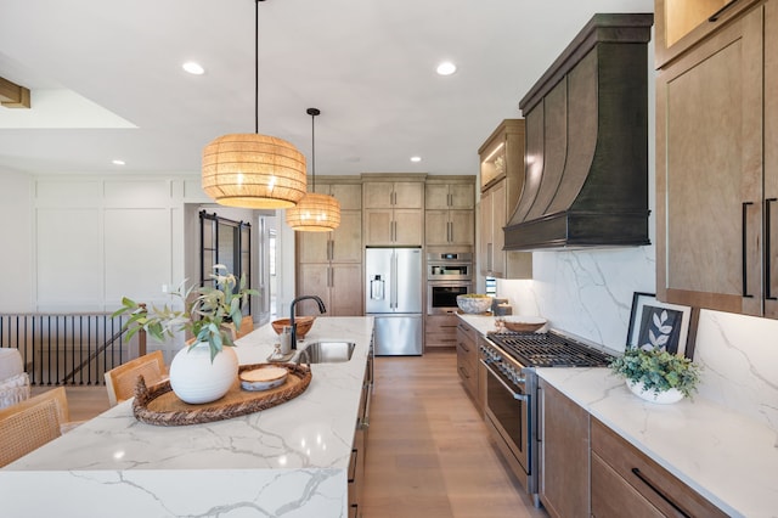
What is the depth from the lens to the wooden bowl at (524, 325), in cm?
281.6
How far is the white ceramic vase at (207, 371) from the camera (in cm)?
129.7
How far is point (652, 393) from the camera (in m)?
1.397
